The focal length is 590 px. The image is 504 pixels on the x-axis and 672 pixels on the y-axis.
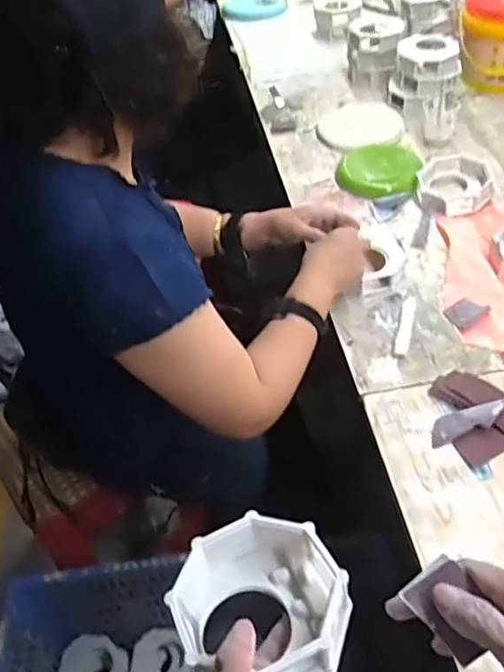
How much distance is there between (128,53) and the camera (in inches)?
21.92

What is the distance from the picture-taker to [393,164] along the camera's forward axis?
103.9 centimetres

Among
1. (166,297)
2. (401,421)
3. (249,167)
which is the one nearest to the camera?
(166,297)

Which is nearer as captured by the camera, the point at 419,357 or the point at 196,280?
the point at 196,280

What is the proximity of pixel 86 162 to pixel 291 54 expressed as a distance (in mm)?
955

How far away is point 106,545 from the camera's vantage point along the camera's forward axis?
1.024 meters

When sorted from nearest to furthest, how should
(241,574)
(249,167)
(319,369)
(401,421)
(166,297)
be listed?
(241,574), (166,297), (401,421), (319,369), (249,167)

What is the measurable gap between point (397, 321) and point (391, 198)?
10.43 inches

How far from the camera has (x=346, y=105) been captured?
120.5cm

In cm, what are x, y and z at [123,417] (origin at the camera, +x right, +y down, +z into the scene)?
(-19.7, 12.5, 90.1)

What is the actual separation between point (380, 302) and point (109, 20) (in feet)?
1.671

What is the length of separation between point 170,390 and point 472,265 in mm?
500

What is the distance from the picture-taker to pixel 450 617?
1.104 ft

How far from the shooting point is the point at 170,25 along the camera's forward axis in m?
0.584

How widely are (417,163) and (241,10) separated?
0.812 meters

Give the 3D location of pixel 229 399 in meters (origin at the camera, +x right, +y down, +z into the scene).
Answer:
(-0.025, 0.071, 0.663)

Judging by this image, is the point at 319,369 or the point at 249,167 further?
the point at 249,167

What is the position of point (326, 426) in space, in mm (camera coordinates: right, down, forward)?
(132, 161, 1061)

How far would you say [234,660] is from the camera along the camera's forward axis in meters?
0.355

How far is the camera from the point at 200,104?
7.643ft

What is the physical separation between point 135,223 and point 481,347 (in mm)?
473

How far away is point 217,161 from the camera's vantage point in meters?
2.468
